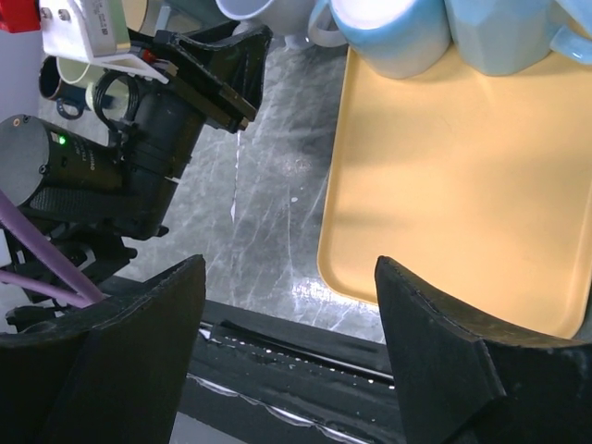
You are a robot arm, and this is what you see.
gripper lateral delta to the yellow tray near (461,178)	Right 14.1cm
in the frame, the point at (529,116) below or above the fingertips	Above
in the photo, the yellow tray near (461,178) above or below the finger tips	Above
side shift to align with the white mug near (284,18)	Left 1.4cm
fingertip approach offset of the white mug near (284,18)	27.1cm
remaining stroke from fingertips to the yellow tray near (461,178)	14.8cm
